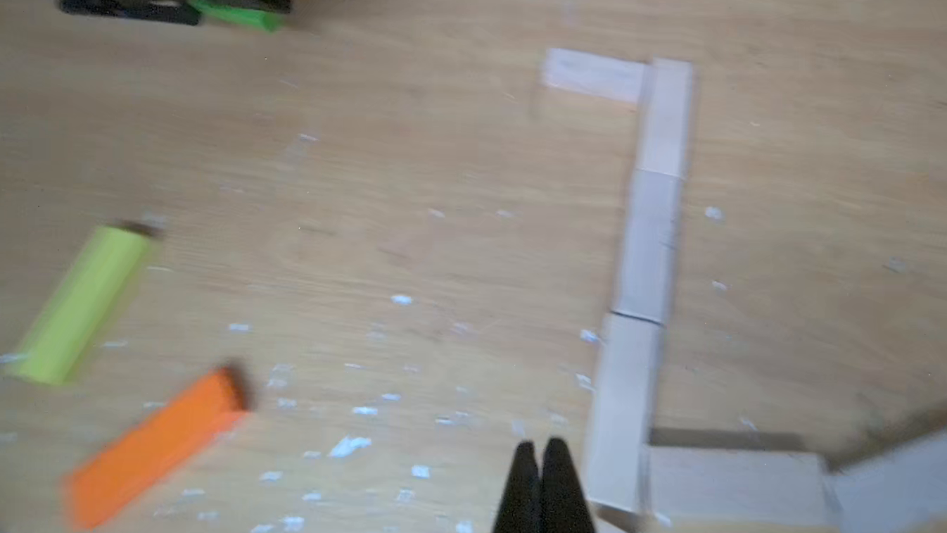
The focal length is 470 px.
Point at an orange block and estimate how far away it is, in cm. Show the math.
Position in the image: (155, 448)
Edge pixels: (136, 426), (169, 471)
Apparent size = √((169 − 136)² + (471 − 426)²) = 56 px
Real size ≈ 3.0 cm
Distance from the camera = focal length × real size ÷ apparent size = 470 × 3.0 ÷ 56 = 25.2 cm
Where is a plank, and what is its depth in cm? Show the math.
Position in the image: (717, 486)
Edge pixels: (649, 482), (825, 490)
Apparent size = √((825 − 649)² + (490 − 482)²) = 176 px
Real size ≈ 9.2 cm
Distance from the camera = focal length × real size ÷ apparent size = 470 × 9.2 ÷ 176 = 24.6 cm
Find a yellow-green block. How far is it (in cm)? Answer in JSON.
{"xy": [80, 307], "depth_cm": 29.8}
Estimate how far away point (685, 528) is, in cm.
24.3
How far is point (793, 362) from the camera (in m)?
0.27
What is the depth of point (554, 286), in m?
0.30
